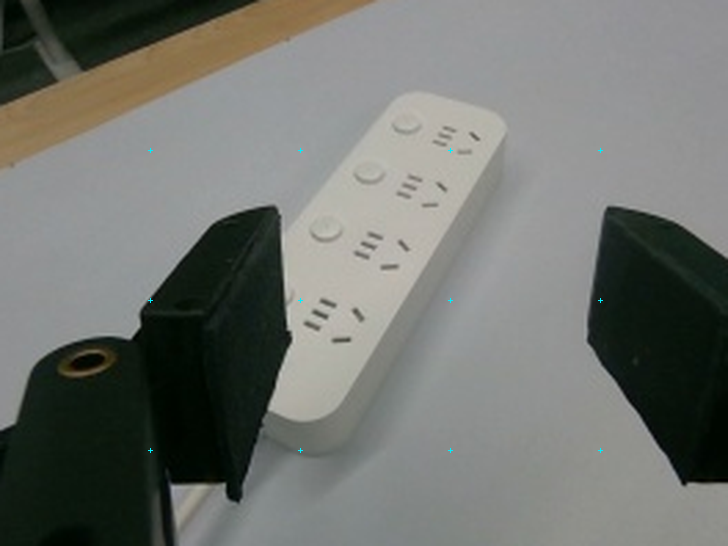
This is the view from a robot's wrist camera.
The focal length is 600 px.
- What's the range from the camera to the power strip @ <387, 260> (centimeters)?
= 26.5
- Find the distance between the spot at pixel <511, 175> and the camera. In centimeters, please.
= 34.3
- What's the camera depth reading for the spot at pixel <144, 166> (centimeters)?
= 36.2
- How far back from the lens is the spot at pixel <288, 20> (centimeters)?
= 49.1
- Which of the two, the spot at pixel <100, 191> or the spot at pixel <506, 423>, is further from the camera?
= spot at pixel <100, 191>
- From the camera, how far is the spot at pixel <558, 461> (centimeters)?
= 23.7
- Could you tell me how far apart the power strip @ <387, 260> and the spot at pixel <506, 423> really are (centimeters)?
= 8.6
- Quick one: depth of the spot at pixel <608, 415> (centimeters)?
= 24.8
